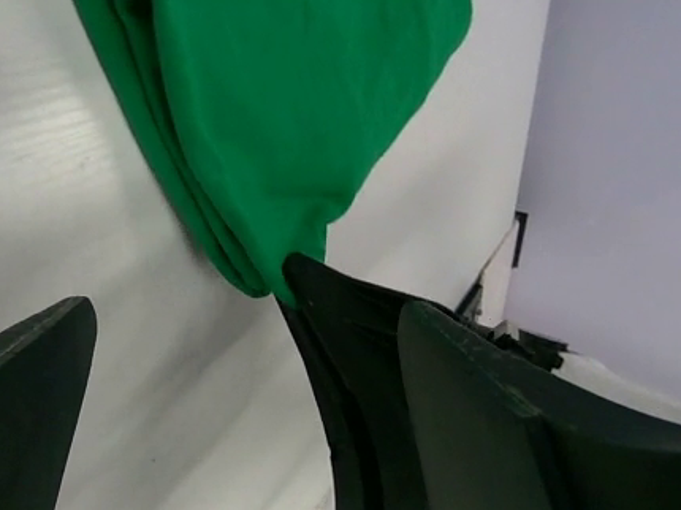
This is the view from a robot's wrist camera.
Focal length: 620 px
[request] How much further away from here is pixel column 437, row 167 than pixel column 233, row 43? Tell me briefly.
[reply] Roughly 0.336 metres.
[request] How far is pixel column 635, row 353 to pixel column 51, row 81? Tell me briefly.
[reply] Close to 1.008 metres.
[request] How much distance separates the camera from pixel column 393, row 181? Tell me briefly.
[reply] 0.466 metres, roughly.
[request] What's the straight distance from pixel column 233, row 43 over to pixel column 284, row 501? Tell me briefly.
[reply] Roughly 0.326 metres in a straight line.
[request] Pixel column 51, row 81 or pixel column 558, row 490, which one's closer? Tell me briefly.
[reply] Pixel column 558, row 490 is nearer.
